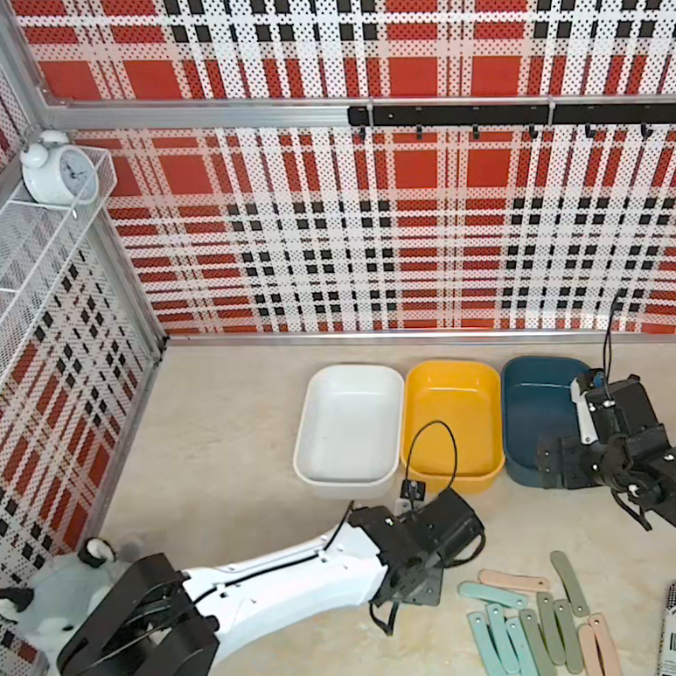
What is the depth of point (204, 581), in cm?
48.3
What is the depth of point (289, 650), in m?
0.863
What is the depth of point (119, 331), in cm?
116.6
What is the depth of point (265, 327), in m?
1.280
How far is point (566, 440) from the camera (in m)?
0.795
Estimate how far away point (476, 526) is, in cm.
69.8
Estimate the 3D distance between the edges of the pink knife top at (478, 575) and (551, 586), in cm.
10.5
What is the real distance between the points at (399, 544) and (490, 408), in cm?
54.4
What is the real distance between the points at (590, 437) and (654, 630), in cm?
34.1
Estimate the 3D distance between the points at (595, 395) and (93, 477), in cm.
83.0
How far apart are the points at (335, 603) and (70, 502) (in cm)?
65.0
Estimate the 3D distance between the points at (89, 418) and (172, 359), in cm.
20.7
